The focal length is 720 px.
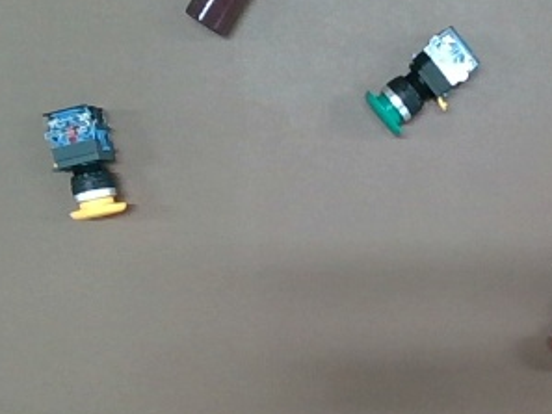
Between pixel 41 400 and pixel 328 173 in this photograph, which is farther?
pixel 41 400

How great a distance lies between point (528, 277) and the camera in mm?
520

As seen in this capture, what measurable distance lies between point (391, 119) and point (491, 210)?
4.04 inches

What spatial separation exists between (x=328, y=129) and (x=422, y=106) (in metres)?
0.073

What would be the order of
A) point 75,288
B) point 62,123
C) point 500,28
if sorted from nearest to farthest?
point 500,28, point 62,123, point 75,288

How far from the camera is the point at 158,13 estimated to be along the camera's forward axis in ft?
1.808

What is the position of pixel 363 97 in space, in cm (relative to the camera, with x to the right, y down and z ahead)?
(6.5, -8.0, 52.9)

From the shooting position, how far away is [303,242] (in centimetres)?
55.0

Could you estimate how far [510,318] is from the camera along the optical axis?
0.526 metres

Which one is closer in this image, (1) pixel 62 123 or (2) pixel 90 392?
(1) pixel 62 123

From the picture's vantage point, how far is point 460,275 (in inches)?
20.88

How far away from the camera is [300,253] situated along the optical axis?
55.1cm

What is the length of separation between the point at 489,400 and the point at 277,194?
229 mm

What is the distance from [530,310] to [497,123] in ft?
0.474

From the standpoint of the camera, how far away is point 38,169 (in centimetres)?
58.2

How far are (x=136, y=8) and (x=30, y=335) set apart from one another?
265 millimetres

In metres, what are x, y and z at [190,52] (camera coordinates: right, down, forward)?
(-0.059, -0.111, 0.550)

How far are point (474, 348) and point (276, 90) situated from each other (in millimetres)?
245

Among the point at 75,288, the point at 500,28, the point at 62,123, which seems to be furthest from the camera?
the point at 75,288

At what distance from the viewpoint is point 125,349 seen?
58.6 centimetres

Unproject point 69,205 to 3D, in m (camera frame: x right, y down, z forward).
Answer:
(-0.153, 0.000, 0.581)

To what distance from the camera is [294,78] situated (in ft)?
1.763

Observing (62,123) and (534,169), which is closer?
(534,169)
